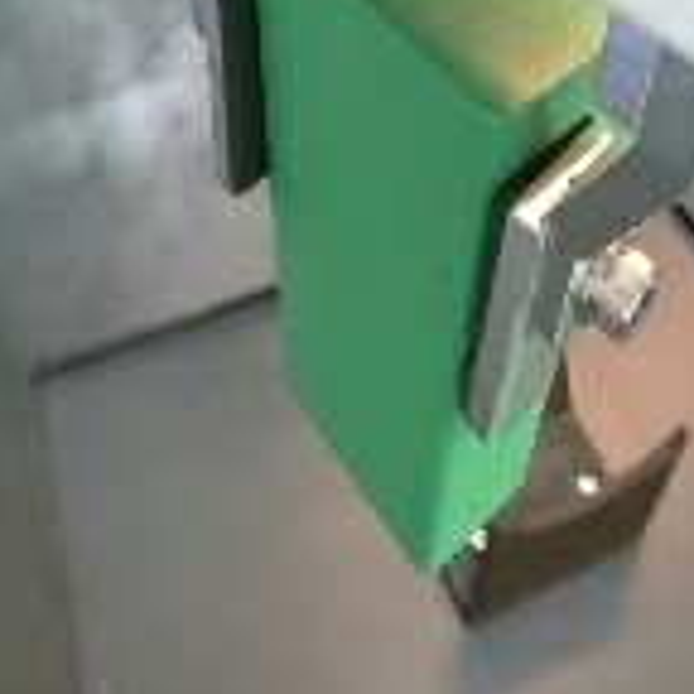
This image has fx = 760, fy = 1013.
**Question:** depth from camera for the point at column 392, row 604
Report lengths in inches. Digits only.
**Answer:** 16.6

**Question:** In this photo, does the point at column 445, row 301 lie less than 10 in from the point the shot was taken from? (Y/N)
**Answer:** Y.

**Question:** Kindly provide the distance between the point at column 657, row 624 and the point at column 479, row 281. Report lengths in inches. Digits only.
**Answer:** 13.9

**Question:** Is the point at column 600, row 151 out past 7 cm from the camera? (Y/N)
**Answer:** Y.

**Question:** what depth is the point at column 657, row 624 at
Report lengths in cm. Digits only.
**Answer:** 42.4

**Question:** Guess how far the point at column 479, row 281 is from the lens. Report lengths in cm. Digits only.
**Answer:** 13.2

